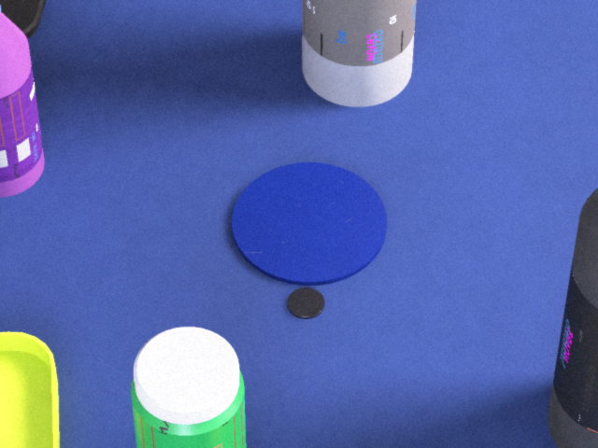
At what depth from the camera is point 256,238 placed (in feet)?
4.54

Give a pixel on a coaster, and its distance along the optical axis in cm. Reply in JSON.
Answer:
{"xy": [309, 224], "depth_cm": 139.0}

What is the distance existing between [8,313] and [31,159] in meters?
0.11

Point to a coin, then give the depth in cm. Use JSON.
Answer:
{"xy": [306, 302], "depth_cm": 135.2}

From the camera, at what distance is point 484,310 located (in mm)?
1351

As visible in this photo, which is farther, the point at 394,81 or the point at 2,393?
the point at 394,81

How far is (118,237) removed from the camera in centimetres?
138.8

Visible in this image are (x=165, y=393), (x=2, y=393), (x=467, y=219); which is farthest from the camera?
(x=467, y=219)

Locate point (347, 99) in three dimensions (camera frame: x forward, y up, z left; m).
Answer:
(1.457, 0.085, -0.033)

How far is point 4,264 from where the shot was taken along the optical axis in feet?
4.51

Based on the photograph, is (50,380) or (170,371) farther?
(50,380)

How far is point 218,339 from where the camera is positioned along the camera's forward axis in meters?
1.16

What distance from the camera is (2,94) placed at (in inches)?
52.67

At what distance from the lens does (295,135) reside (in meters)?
1.45

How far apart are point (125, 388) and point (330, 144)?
237 mm

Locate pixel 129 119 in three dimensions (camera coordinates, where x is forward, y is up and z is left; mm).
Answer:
(1454, 71, 115)

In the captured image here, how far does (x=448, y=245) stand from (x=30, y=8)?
0.35m

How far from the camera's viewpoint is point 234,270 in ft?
4.50

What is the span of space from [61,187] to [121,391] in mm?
171
